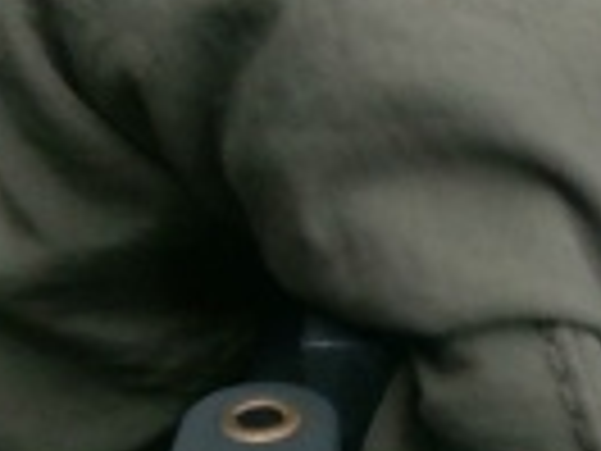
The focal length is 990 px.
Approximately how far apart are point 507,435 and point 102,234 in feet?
0.151

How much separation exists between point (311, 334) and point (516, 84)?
26 mm

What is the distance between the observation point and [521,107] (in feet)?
0.254

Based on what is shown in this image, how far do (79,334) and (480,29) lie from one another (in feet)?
0.170

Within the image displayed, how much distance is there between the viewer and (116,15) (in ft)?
0.294

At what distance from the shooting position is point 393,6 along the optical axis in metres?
0.080

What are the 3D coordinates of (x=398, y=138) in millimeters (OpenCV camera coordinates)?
(8, -7, 78)

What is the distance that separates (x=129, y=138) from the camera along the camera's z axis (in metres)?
0.096

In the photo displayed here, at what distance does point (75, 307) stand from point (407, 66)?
0.045m

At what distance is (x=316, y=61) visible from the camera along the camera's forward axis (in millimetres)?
80

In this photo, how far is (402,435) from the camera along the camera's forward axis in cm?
8.0

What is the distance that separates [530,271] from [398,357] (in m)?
0.013

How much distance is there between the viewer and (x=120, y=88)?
92 millimetres

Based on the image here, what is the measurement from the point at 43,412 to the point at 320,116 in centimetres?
4.9

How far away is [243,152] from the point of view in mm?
85

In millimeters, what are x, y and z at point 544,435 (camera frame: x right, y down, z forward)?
(18, 15, 72)

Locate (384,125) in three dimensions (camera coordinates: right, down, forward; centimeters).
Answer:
(0.7, -0.8, 7.8)

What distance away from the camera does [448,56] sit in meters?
0.079
